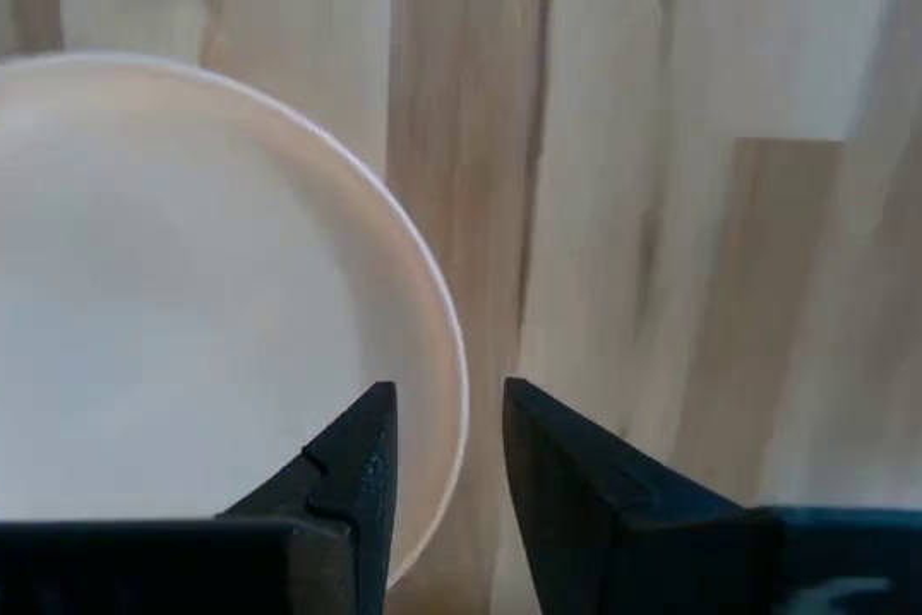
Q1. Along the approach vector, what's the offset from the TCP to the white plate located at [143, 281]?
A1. 2.6 inches

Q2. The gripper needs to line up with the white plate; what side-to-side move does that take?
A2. left: 3.5 inches

